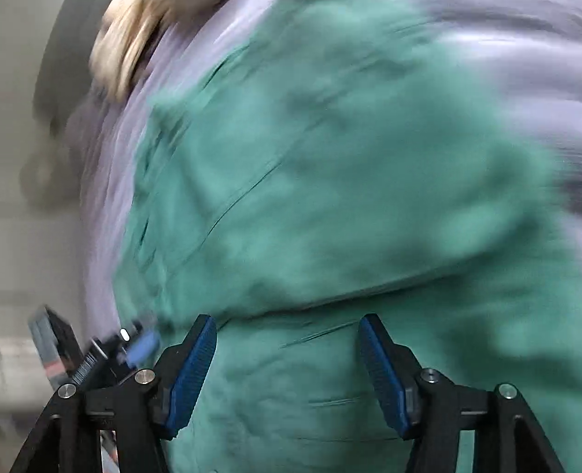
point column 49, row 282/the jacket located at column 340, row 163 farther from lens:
point column 49, row 282
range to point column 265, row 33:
177 millimetres
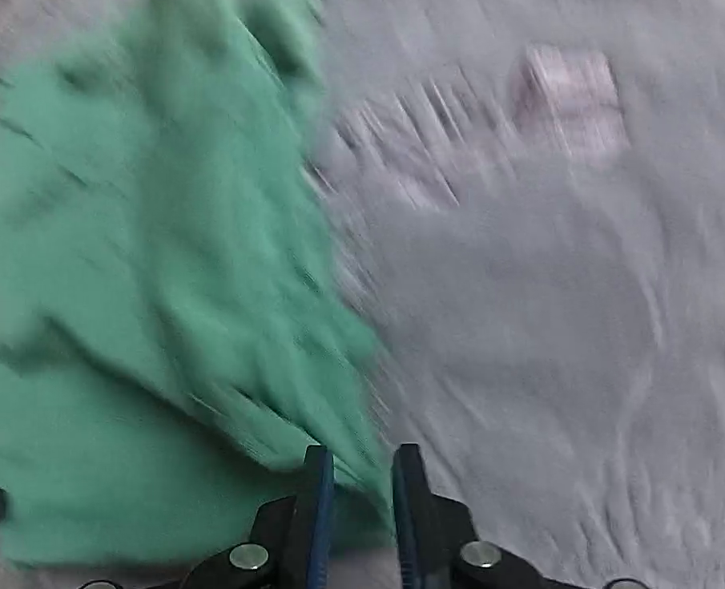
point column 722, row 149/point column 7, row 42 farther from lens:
point column 7, row 42
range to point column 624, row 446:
149 millimetres
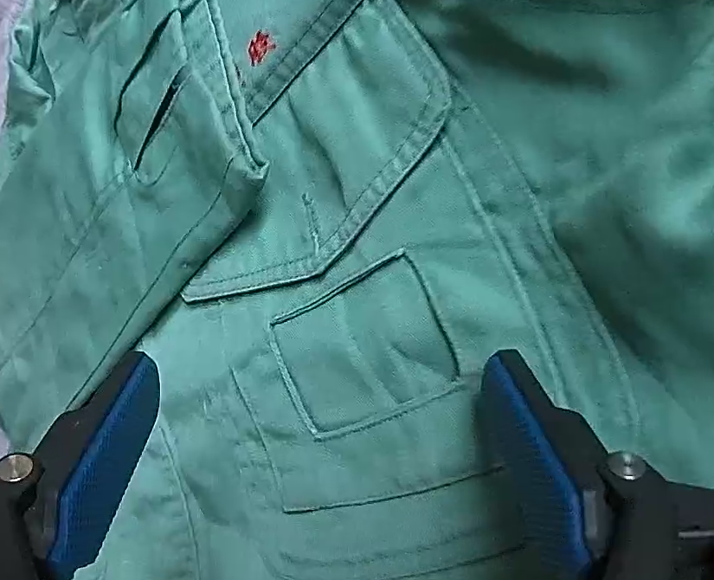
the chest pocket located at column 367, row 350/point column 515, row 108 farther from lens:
the chest pocket located at column 367, row 350
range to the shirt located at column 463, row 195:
135 millimetres
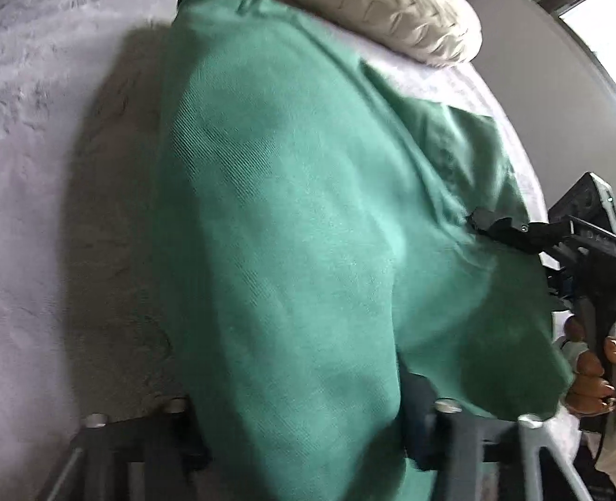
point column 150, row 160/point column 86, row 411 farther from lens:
point column 150, row 160
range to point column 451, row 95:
309 millimetres
